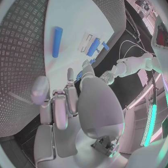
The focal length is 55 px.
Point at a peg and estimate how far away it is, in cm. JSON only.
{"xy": [57, 41], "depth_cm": 8.2}
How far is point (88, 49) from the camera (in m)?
0.19
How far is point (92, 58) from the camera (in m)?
0.35
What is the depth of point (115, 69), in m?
0.34
